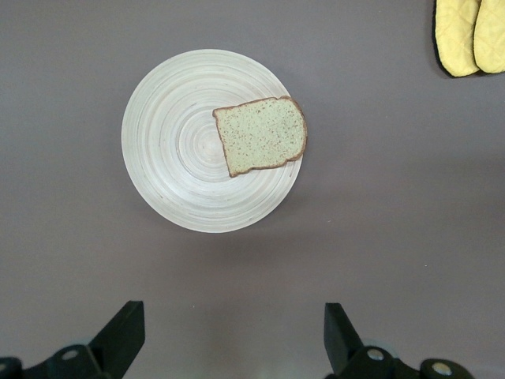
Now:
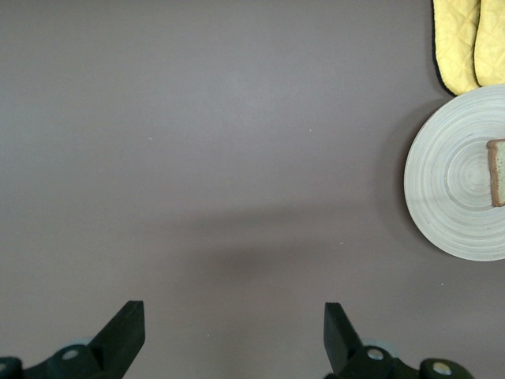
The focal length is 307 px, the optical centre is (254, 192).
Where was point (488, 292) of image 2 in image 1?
[470, 275]
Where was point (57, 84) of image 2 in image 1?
[44, 47]
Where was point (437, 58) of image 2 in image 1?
[436, 35]
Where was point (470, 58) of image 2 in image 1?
[470, 37]
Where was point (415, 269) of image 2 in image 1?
[400, 250]
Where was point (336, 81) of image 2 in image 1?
[332, 56]
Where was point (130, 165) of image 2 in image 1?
[119, 134]
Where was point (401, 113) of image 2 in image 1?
[396, 92]
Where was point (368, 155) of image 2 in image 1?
[360, 134]
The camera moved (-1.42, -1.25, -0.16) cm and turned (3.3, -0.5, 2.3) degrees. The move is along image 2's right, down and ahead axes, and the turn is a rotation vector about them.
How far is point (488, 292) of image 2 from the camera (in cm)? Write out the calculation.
Match in image 1: (470, 275)
Lens distortion: small
With the camera's turn undone = (470, 275) rotated by (-3.3, 0.5, -2.3) degrees = (481, 286)
Parallax in x = 481 - 488 = -7 px, too small to triangulate
Depth by eye: about 57.5 cm
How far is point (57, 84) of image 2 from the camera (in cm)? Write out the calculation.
Match in image 1: (44, 47)
Lens distortion: small
With the camera's turn undone = (44, 47) rotated by (-3.3, 0.5, -2.3) degrees = (48, 77)
Parallax in x = 48 - 57 = -9 px, too small to triangulate
Depth by eye: about 52.3 cm
